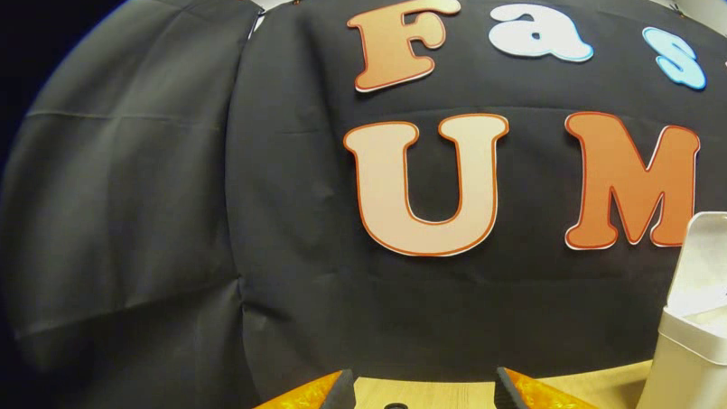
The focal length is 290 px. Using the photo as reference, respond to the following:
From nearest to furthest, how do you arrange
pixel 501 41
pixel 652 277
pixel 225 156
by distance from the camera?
pixel 652 277, pixel 501 41, pixel 225 156

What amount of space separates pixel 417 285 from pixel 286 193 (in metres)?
0.376

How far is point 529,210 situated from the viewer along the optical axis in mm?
488

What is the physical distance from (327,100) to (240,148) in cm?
24.6

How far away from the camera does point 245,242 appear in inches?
24.41

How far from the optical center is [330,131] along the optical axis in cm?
69.9

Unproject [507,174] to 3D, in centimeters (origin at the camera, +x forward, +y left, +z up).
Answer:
(50.4, -27.0, 7.3)

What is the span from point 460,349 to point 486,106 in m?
0.600

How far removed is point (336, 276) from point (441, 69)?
582 mm

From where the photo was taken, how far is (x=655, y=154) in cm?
35.4

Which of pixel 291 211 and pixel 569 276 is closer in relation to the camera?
pixel 569 276

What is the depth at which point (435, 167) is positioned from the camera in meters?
0.567

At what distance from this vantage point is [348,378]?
0.413 ft

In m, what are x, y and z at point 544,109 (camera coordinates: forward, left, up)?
(0.466, -0.339, 0.232)

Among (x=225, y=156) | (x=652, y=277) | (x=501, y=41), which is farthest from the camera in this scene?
(x=225, y=156)

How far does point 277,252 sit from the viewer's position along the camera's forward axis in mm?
630

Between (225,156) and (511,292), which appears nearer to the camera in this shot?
(511,292)

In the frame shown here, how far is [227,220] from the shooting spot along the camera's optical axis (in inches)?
25.43

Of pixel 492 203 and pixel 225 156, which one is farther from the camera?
pixel 225 156

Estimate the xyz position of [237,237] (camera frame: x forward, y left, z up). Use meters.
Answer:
(0.621, 0.295, -0.075)

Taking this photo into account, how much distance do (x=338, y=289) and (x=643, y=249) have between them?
69.5 cm

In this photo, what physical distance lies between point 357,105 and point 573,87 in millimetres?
476

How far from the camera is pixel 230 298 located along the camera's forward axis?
1.934ft
